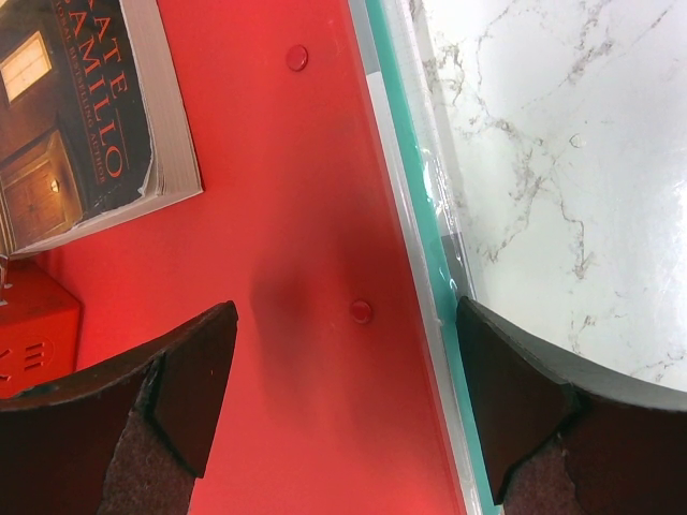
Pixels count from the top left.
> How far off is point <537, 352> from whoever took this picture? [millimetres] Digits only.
95
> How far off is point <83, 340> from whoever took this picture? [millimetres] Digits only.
225
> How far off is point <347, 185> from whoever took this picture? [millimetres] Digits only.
152
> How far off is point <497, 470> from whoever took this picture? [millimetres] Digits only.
110
